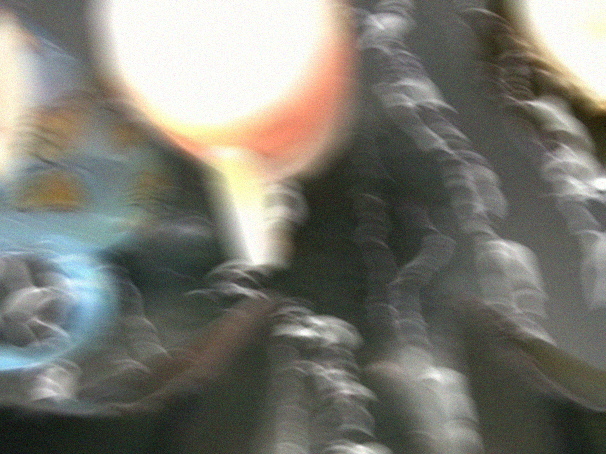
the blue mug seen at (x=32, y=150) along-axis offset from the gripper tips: 2.9 cm
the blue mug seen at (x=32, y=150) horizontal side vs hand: Left
